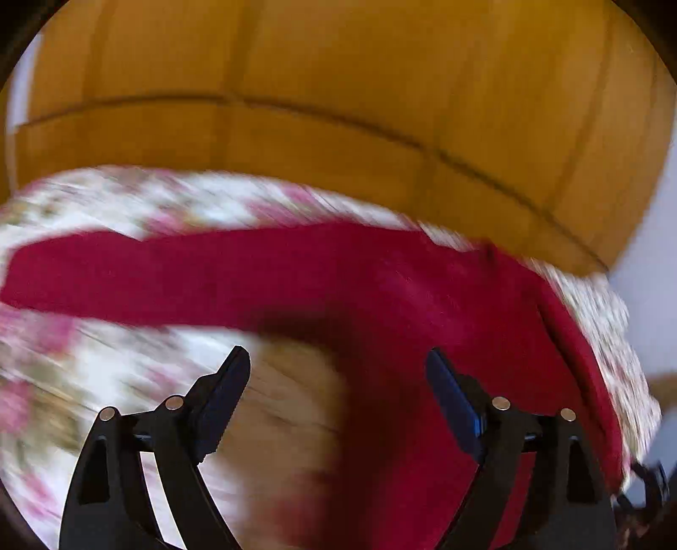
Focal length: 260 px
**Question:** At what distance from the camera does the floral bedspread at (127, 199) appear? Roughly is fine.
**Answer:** 11 inches

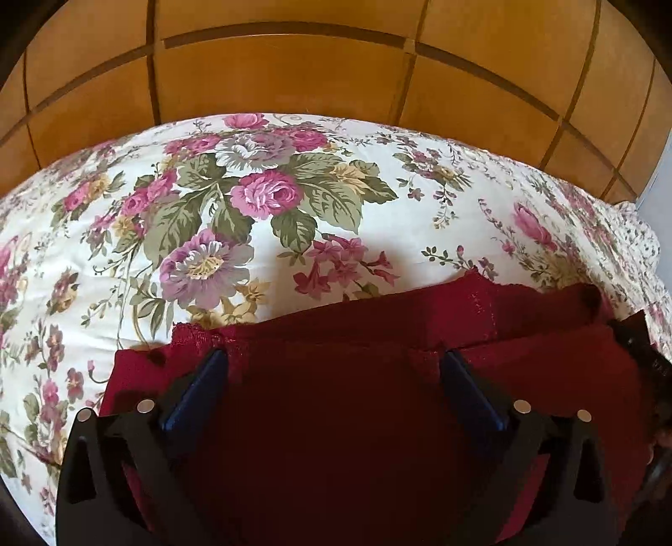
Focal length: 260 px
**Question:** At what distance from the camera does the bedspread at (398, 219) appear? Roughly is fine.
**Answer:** 7 inches

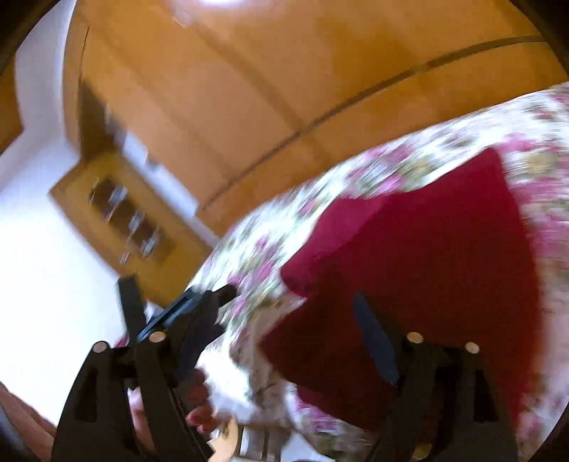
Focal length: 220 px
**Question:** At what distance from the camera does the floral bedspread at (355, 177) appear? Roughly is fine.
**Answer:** 17 inches

